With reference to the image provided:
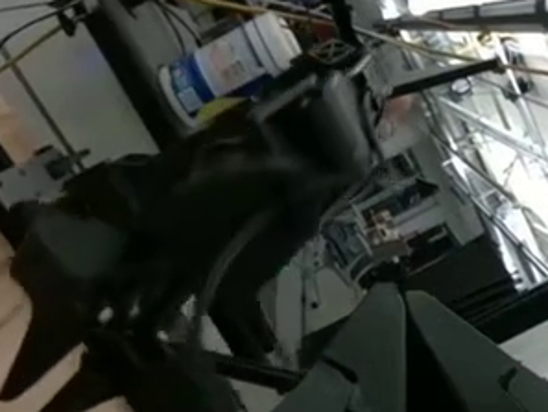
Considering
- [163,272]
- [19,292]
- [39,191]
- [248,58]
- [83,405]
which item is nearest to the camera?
[163,272]

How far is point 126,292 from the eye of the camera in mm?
320

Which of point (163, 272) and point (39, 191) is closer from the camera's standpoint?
point (163, 272)

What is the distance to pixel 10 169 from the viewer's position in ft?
2.467

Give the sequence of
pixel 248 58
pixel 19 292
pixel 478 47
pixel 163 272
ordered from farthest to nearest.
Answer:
1. pixel 478 47
2. pixel 248 58
3. pixel 19 292
4. pixel 163 272

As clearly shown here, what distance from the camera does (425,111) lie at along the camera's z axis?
480.7 cm

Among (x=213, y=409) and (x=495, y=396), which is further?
(x=213, y=409)

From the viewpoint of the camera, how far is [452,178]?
4.713m

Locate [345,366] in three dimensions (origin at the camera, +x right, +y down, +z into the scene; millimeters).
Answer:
(9, 20, 73)

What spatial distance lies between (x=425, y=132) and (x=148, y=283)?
15.431 feet

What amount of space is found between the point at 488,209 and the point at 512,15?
180.7 centimetres

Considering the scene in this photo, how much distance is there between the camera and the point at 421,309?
92 mm

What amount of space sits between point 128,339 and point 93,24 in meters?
0.882

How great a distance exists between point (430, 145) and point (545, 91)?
1.004m

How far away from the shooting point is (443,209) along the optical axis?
15.207 ft

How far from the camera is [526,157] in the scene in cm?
460.9

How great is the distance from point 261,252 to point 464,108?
4.845 metres

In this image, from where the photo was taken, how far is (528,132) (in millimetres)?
4640

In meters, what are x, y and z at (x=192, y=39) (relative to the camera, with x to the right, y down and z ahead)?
(-0.157, -0.333, 1.231)

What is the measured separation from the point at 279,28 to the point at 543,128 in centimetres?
422.0

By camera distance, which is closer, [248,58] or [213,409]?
[213,409]

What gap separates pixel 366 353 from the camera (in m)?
0.077

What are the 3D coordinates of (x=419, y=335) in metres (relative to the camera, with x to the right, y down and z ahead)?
(0.021, 0.018, 0.083)
